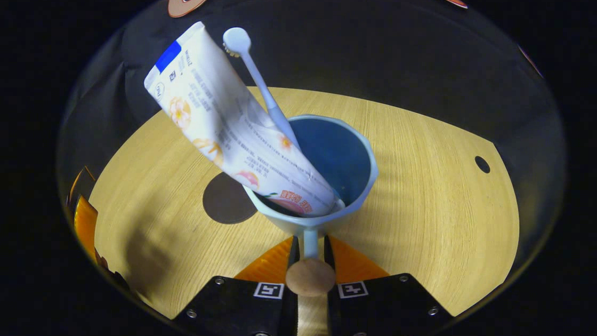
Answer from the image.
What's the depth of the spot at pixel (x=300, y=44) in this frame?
Approximately 9.5 inches
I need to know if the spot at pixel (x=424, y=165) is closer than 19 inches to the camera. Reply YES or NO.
YES
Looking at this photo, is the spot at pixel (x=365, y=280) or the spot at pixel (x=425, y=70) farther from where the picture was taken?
The spot at pixel (x=425, y=70)
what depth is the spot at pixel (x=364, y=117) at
Approximately 11.5 inches
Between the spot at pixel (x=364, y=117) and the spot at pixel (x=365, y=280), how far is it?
Approximately 11.9 inches
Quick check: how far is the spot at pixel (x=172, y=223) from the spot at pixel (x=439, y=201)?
Approximately 16.2 inches
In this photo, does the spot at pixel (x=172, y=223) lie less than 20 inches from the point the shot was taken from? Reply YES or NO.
YES
